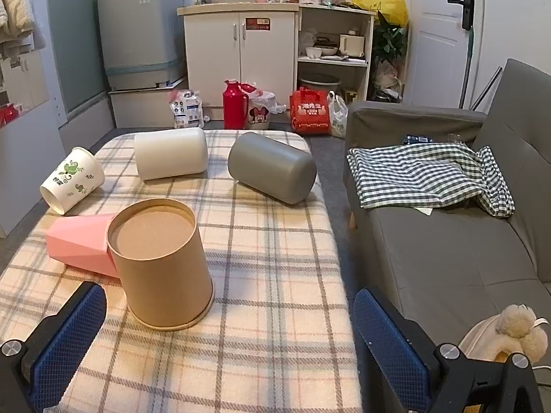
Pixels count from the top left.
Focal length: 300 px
1. Which has the lower depth value, the cream cup near (171, 154) or the tan paper cup near (162, 264)?
A: the tan paper cup
B: the cream cup
A
2. Which is the more distant of the grey cup near (273, 173) and the pink faceted cup near (77, 245)?
A: the grey cup
B: the pink faceted cup
A
3. Would you mind estimating how wide the cream cup near (171, 154) is?
A: 7.0cm
B: 23.1cm
C: 12.7cm
A
4. The length of the cream cup near (171, 154) is what?
A: 10.5cm
B: 19.5cm
A
5. Let me know the depth of the white printed paper cup near (72, 179).
A: 20.9cm
B: 37.0cm
B
6. The checked cloth is how far from the camera?
A: 72.2cm
B: 32.8cm
A
